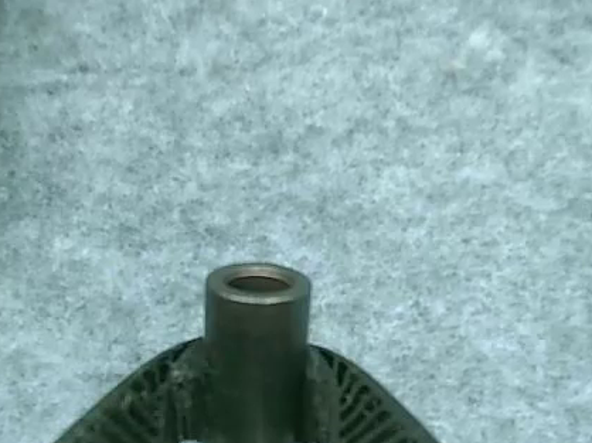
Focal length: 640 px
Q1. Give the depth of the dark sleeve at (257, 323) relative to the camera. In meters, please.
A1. 0.107 m

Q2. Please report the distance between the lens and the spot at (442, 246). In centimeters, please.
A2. 14.4 cm

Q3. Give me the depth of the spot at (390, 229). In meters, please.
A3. 0.145 m

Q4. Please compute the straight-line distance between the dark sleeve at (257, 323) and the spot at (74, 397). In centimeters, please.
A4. 6.7 cm

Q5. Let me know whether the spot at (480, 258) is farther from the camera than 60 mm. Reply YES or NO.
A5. YES

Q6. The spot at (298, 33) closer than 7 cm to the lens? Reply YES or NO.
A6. NO

